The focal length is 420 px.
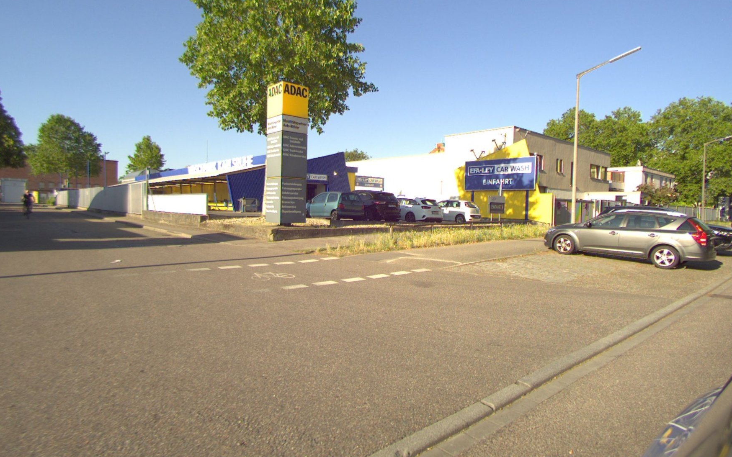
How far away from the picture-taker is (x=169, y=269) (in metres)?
8.24

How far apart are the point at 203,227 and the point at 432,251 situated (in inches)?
442

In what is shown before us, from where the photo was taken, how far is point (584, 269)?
416 inches

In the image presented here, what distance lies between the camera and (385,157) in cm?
4525

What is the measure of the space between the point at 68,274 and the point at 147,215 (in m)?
20.4

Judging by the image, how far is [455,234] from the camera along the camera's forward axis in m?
15.2

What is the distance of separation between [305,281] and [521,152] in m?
27.2

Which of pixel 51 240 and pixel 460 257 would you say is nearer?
pixel 460 257

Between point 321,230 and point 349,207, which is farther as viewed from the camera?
point 349,207

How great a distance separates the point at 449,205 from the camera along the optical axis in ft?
81.9

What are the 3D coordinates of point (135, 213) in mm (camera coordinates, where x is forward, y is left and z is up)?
(28518, 16188, 1046)

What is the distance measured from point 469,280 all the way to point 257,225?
31.7 feet

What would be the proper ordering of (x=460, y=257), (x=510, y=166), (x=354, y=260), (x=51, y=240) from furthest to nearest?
(x=510, y=166) > (x=51, y=240) > (x=460, y=257) > (x=354, y=260)

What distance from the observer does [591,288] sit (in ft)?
27.1

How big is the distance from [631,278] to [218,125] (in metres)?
16.6

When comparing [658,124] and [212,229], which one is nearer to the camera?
[212,229]

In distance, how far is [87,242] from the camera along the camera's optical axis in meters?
12.7

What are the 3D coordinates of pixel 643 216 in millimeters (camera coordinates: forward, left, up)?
(12971, -8406, 373)

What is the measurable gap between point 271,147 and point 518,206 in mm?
21746

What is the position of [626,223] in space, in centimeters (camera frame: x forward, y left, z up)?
(1248, -760, 15)

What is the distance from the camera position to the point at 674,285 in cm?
908

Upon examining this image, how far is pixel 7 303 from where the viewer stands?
17.6 feet

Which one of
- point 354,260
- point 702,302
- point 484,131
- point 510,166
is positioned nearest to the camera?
point 702,302
